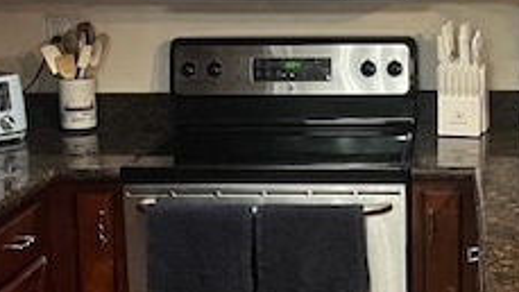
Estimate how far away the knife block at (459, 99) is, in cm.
311.1
